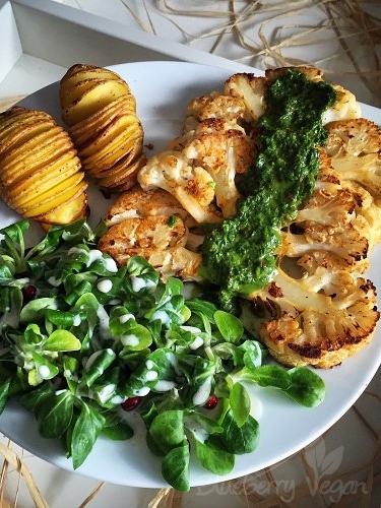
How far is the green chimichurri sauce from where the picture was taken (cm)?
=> ~68.7 cm
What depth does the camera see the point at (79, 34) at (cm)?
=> ~83.1 cm
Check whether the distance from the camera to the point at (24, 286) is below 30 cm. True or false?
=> false
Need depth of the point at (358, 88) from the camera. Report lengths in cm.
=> ~88.9 cm
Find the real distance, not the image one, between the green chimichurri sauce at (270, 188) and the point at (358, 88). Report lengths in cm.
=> ~23.8 cm
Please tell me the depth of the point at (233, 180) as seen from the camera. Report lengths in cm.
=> ~69.2 cm
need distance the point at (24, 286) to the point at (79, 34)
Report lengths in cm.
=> ~26.2 cm
